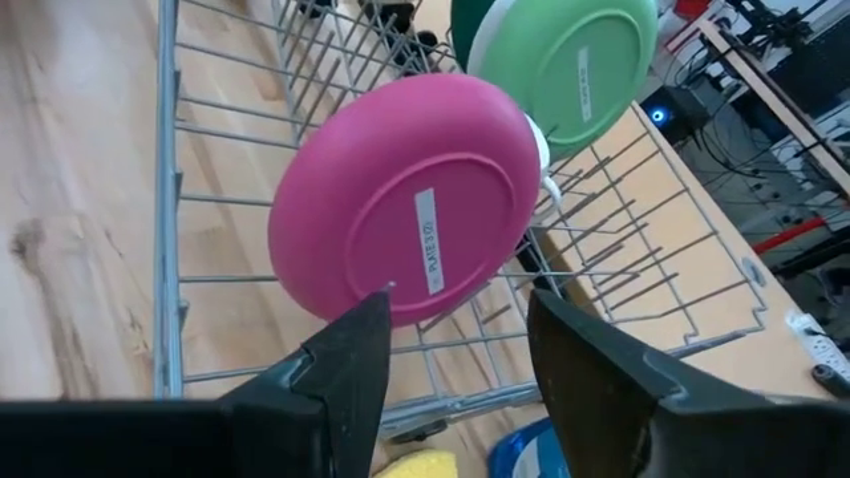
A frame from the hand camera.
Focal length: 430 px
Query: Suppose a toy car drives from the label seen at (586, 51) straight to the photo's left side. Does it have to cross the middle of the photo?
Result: yes
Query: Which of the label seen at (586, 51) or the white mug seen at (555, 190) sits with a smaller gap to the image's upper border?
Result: the label
